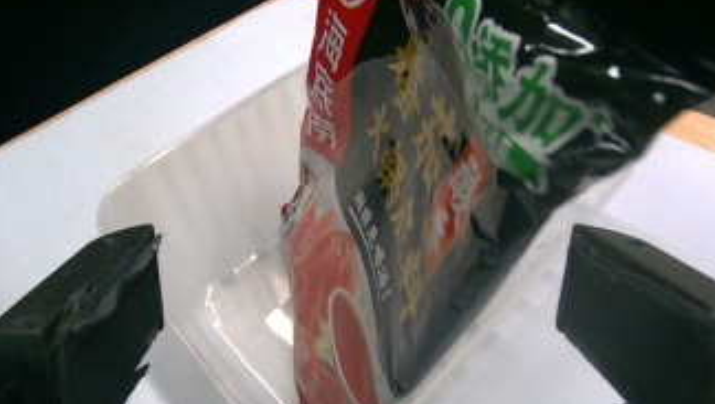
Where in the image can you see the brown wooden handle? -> Not in the image
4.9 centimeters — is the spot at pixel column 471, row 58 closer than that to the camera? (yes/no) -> No
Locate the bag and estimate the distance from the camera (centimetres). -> column 404, row 208, 13.1 centimeters
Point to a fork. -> Not in this picture
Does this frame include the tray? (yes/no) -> Yes
